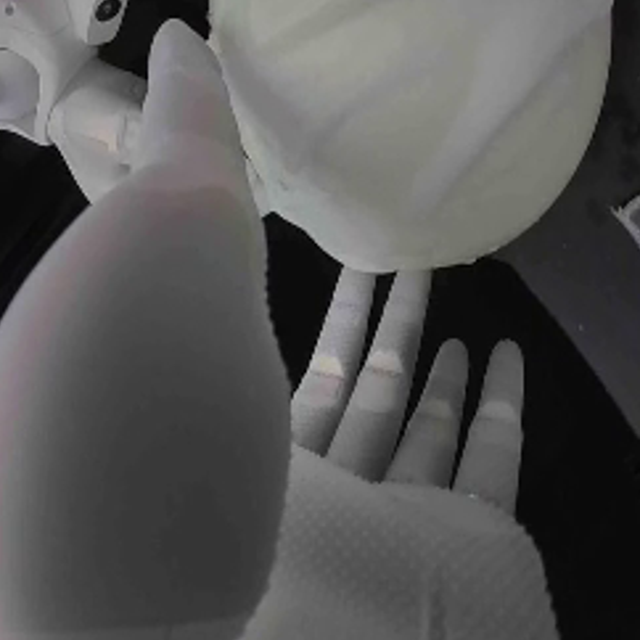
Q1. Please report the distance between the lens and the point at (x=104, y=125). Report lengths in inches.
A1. I'd estimate 6.5in.

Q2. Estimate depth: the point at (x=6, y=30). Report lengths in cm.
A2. 11.7cm from the camera.

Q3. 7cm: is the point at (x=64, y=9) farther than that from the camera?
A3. Yes.

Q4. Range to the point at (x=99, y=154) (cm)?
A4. That's 17.1cm.

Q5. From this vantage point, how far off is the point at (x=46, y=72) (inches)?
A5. Somewhere near 5.6in.

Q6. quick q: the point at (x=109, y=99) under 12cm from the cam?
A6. No.

